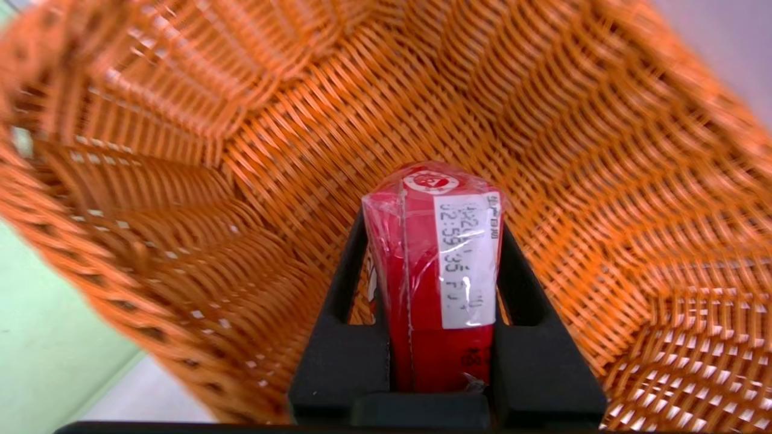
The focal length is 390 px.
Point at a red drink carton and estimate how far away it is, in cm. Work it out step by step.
Position in the image: (434, 270)
Edges: (380, 286), (498, 268)
Size in pixels = √((498 - 380)² + (286 - 268)²) = 119 px
True size ≈ 2.2 cm
Distance from the camera = focal length · true size / size in pixels = 390 · 2.2 / 119 = 7.2 cm
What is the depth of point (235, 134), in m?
0.193
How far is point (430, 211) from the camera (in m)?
0.070
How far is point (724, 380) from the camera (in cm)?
17.0
